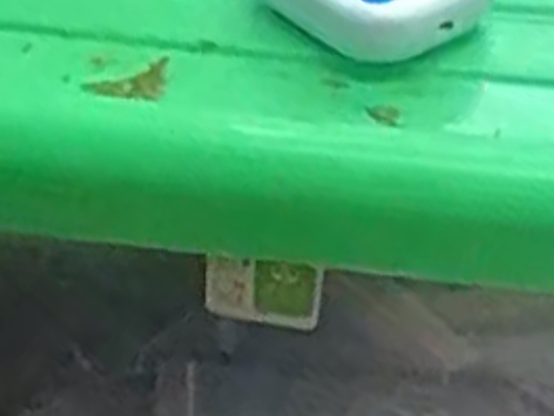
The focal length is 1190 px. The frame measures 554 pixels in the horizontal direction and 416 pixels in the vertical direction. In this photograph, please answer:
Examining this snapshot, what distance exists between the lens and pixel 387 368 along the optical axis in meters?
0.385

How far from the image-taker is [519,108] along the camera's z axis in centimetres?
33.9

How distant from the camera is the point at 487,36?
363 mm

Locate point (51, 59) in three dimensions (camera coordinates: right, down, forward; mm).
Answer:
(-67, -44, 359)

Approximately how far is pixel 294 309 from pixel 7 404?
0.125 metres

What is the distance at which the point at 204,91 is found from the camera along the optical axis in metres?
0.343

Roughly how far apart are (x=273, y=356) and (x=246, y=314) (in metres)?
0.027

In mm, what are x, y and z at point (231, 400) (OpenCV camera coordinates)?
(-15, 65, 412)

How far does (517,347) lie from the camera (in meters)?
0.363

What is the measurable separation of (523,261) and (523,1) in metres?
0.109

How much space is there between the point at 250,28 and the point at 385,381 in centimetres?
12.2

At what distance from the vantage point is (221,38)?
364mm

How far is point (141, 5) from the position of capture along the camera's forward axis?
1.253ft

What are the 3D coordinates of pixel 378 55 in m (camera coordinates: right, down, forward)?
(0.030, -0.044, 0.345)

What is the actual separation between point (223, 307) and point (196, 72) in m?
0.075

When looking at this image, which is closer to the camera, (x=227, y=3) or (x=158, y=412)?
(x=227, y=3)

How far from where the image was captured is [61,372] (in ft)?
1.382

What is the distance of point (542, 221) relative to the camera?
0.305 metres

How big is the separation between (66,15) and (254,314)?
4.37 inches
